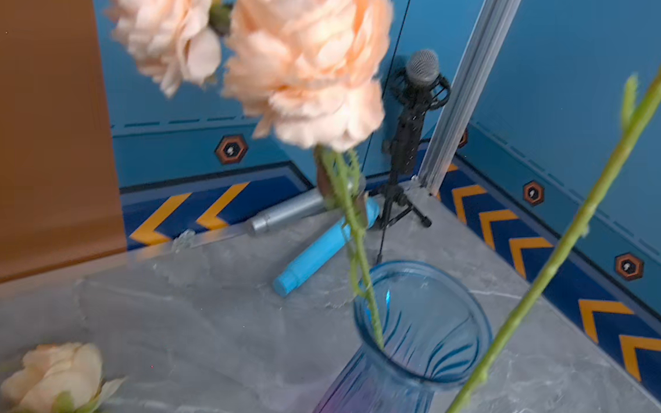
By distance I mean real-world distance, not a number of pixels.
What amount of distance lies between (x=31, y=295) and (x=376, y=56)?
0.48 meters

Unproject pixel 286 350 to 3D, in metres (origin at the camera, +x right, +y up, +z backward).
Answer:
(-0.049, -0.162, -0.471)

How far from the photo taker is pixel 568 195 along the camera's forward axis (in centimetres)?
63.5

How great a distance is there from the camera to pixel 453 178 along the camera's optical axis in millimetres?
847

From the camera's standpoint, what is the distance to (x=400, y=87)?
0.63 meters

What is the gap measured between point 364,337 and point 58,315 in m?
0.38

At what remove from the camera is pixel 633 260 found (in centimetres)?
56.0

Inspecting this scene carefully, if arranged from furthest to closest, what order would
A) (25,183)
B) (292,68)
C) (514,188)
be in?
1. (514,188)
2. (25,183)
3. (292,68)

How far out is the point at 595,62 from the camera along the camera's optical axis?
0.57 meters

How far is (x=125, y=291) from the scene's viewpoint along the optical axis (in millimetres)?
497

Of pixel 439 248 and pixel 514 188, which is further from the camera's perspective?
pixel 514 188

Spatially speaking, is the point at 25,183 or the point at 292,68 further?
the point at 25,183

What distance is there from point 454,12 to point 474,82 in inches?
5.46

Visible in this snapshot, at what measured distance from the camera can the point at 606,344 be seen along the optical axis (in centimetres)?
61.1

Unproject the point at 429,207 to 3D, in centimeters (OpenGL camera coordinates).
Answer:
(20.4, -0.3, -77.2)

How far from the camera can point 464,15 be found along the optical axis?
672mm

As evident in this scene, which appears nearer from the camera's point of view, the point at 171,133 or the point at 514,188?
the point at 171,133

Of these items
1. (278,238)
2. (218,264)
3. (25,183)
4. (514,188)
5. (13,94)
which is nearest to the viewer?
(13,94)

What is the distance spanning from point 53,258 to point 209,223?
0.591ft

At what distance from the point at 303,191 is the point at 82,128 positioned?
321 mm

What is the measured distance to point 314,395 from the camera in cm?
43.4

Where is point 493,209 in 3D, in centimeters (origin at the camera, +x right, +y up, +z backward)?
(34.1, -0.6, -77.1)

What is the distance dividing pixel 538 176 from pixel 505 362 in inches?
13.50
